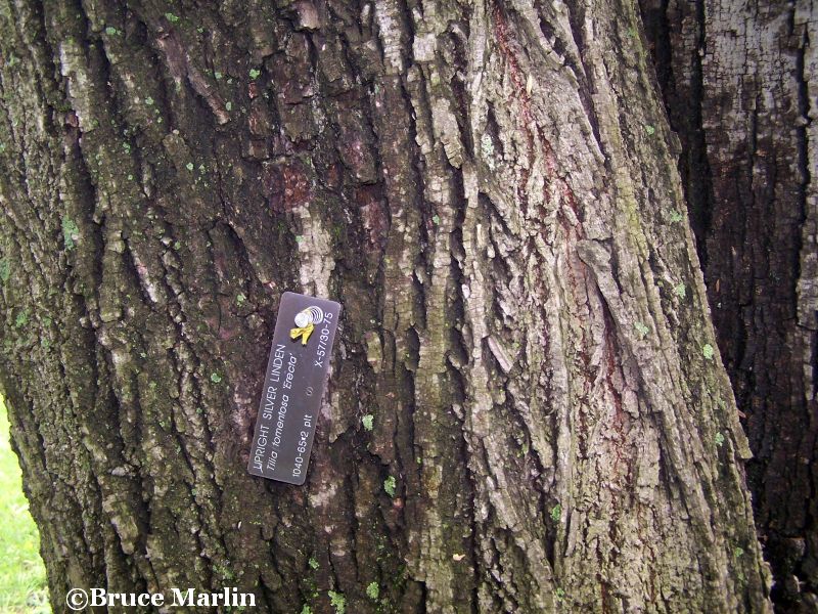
### How much jaw opening does the black metal tag require? (in millimetres) No need to be exact. Number only.
33

### How far does the black metal tag extend at its longest? (in millimetres) No need to be exact. Number only.
102

